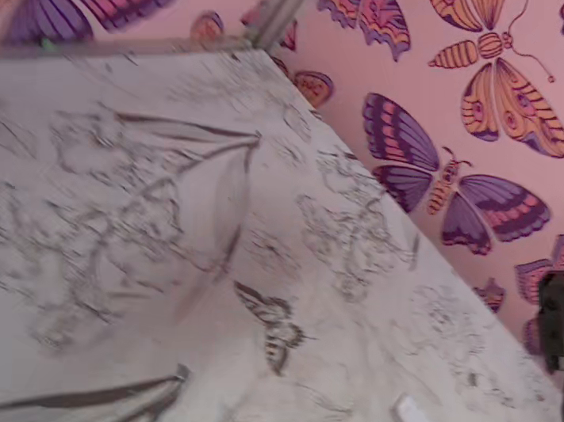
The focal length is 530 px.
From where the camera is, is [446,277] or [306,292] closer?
[306,292]

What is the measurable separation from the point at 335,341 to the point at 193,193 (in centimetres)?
18.9

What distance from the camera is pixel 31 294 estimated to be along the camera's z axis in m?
0.409

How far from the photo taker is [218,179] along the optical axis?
1.953 ft

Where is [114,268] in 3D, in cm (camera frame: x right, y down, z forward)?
(-11.8, 4.3, 45.7)

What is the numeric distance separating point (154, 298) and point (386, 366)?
0.238m

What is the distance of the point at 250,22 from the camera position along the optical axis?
34.15 inches

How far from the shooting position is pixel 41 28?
0.602 metres

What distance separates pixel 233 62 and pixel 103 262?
1.278ft

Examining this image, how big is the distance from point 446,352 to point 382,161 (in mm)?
334

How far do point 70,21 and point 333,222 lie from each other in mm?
315

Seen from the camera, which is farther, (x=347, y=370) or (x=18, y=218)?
(x=347, y=370)

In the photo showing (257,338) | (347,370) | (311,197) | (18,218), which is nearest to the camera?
(18,218)

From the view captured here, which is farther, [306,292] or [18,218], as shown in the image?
[306,292]

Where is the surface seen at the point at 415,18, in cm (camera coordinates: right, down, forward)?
(19.3, -25.7, 77.2)

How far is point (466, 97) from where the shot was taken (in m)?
0.761

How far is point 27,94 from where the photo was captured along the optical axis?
528 mm

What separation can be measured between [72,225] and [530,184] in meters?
0.582

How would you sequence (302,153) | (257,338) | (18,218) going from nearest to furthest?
(18,218), (257,338), (302,153)

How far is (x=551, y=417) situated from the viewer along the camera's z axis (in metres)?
0.666

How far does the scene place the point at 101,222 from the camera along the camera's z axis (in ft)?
1.574

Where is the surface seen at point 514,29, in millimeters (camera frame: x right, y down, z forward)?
(315, -235, 702)

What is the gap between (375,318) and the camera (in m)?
0.592
